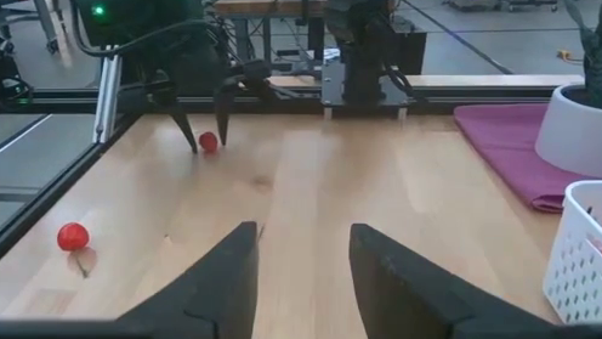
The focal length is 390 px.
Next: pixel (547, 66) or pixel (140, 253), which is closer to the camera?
pixel (140, 253)
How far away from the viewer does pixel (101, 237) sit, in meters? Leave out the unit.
0.354
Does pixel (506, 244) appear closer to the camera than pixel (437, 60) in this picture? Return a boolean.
true
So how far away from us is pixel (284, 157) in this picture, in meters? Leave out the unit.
0.488
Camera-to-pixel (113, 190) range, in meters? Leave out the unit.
0.425
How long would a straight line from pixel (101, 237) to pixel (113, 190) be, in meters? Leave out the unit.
0.085
